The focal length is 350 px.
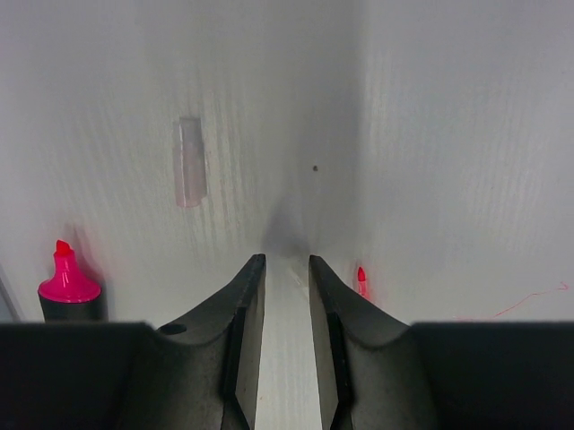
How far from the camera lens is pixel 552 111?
0.126 m

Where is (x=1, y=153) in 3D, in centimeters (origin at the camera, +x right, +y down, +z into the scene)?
(-12.0, -2.7, 14.4)

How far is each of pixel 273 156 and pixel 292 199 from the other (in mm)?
19

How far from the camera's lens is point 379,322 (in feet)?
0.258

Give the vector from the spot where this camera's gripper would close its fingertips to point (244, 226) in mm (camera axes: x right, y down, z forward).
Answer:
(-18, -16, 2)

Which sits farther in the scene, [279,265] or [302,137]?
[279,265]

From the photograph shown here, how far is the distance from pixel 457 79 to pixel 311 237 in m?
0.082

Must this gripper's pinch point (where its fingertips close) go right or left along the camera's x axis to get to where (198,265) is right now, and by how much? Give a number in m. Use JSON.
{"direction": "left", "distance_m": 0.040}

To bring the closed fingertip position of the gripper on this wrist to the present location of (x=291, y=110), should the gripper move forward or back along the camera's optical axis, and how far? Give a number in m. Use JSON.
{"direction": "back", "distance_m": 0.018}

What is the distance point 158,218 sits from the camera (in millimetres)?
152

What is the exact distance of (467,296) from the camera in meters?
0.160

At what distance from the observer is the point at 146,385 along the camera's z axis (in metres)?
0.038

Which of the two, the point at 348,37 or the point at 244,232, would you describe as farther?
the point at 244,232

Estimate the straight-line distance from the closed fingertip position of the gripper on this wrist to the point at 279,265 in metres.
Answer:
0.010

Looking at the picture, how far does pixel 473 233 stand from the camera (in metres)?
0.147

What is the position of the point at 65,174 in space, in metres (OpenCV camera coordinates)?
(-0.094, -0.019, 0.146)

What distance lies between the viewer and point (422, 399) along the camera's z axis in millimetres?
35

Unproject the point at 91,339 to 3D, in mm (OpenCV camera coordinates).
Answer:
(-19, 12, 33)

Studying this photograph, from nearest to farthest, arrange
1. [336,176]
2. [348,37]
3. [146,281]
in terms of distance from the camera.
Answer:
1. [348,37]
2. [336,176]
3. [146,281]

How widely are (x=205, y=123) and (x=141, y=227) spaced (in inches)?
2.22

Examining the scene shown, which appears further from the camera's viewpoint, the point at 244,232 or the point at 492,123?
the point at 244,232

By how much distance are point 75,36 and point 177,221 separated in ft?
0.255

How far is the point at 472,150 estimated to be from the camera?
0.133 m

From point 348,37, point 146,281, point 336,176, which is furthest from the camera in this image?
point 146,281

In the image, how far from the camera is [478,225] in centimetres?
14.5

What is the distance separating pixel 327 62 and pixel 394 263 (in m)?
0.088

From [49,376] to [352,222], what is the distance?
0.127 meters
